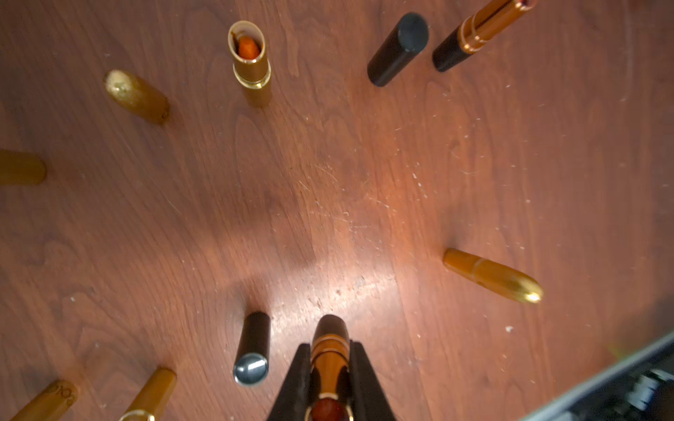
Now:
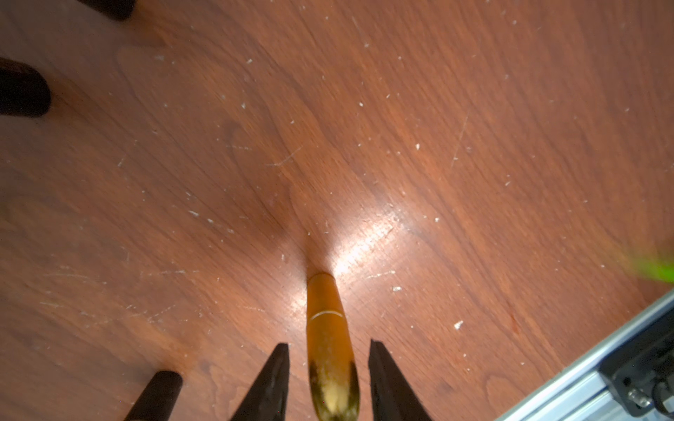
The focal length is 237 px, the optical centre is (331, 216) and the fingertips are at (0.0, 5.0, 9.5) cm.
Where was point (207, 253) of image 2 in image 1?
[407, 202]
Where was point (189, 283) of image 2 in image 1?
[386, 216]
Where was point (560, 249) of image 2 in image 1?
[571, 301]
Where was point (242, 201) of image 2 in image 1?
[439, 182]
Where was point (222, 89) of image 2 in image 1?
[461, 123]
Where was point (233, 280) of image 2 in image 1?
[409, 228]
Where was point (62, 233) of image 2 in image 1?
[343, 147]
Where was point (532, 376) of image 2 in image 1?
[534, 396]
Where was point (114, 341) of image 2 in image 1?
[319, 231]
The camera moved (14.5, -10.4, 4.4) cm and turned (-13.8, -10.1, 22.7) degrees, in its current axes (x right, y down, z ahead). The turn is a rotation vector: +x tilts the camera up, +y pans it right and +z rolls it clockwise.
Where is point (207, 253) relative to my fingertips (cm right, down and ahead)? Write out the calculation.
Match in image 1: (407, 202)
Lens distortion: small
With the camera's turn undone = (407, 202) rotated by (13.8, 10.1, -22.7) degrees = (437, 99)
Shift in x = 437 - 207 = 230 px
Pixels from centre = 437 - 331 = 106 px
Depth = (focal length * move right - pixels from centre * move ahead) / shift = (237 * 14.5 - 106 * 4.4) / 230 = (3436.5 - 466.4) / 230 = 2970.1 / 230 = 12.9 cm
Right of the camera = (x - centre x) * depth / focal length = (207 - 331) * 12.9 / 237 = -6.7 cm
Down from the camera = (y - centre y) * depth / focal length = (253 - 216) * 12.9 / 237 = 2.0 cm
Offset = (right, down, depth) - fingertips = (-6.7, 2.0, 12.9) - (0.0, 5.0, 9.5) = (-6.7, -3.0, 3.4) cm
If I closed now, would that point be between the fingertips? no
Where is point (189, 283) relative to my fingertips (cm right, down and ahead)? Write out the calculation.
Match in image 1: (386, 216)
Lens distortion: small
With the camera's turn undone = (386, 216) rotated by (13.8, 10.1, -22.7) degrees = (418, 125)
Shift in x = 418 - 189 = 229 px
Pixels from centre = 418 - 331 = 87 px
Depth = (focal length * move right - pixels from centre * move ahead) / shift = (237 * 14.5 - 87 * 4.4) / 229 = (3436.5 - 382.8) / 229 = 3053.7 / 229 = 13.3 cm
Right of the camera ≈ -8.0 cm
Down from the camera ≈ 3.6 cm
Offset = (right, down, depth) - fingertips = (-8.0, 3.6, 13.3) - (0.0, 5.0, 9.5) = (-8.0, -1.4, 3.8) cm
If I closed now, would that point be between the fingertips? no
